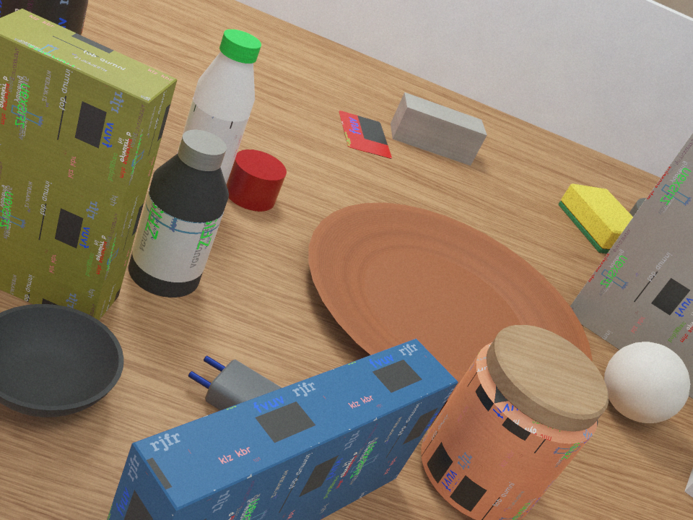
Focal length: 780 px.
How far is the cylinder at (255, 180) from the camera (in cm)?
72.8
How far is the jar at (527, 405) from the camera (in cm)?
49.8
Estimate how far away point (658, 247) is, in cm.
68.7
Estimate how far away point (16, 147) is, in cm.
45.1
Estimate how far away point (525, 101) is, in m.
1.124
